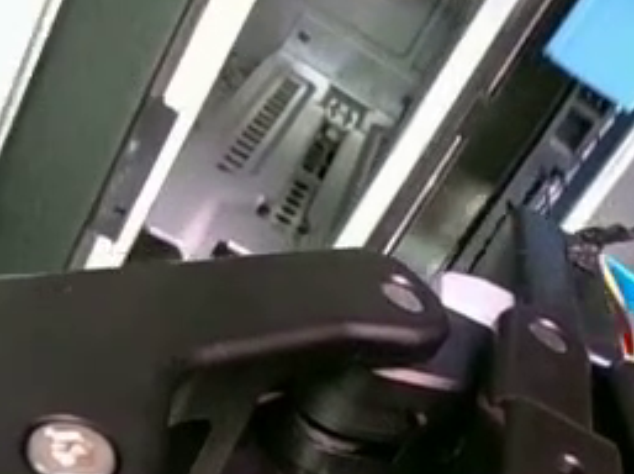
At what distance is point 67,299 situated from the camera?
0.091m

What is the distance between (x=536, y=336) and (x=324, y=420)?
0.094 ft

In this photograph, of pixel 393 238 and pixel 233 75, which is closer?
pixel 393 238

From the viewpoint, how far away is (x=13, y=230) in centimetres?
19.4

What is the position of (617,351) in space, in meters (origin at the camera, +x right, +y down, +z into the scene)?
(0.041, 0.015, 0.127)

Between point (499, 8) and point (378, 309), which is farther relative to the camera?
point (499, 8)

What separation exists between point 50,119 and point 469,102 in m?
0.076

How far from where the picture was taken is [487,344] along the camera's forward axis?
11.8 cm

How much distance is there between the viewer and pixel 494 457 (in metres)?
0.089

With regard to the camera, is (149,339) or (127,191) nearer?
(149,339)

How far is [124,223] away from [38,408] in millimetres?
121

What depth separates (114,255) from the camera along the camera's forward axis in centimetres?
20.0

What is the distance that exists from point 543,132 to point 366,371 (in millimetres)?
99

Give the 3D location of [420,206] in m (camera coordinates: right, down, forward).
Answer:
(0.021, -0.006, 0.200)

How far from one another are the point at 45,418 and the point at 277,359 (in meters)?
0.027

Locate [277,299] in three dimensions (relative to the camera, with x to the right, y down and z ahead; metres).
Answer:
(-0.004, 0.007, 0.103)

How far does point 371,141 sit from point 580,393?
0.704 feet

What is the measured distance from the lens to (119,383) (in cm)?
8.4

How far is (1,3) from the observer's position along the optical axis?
367 mm

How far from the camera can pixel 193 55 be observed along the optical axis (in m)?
0.181

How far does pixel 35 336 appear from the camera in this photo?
0.085m

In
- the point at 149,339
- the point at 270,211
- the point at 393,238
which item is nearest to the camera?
the point at 149,339

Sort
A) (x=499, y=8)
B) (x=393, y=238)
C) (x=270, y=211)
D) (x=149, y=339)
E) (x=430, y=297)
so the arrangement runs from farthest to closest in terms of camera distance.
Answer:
(x=270, y=211), (x=393, y=238), (x=499, y=8), (x=430, y=297), (x=149, y=339)
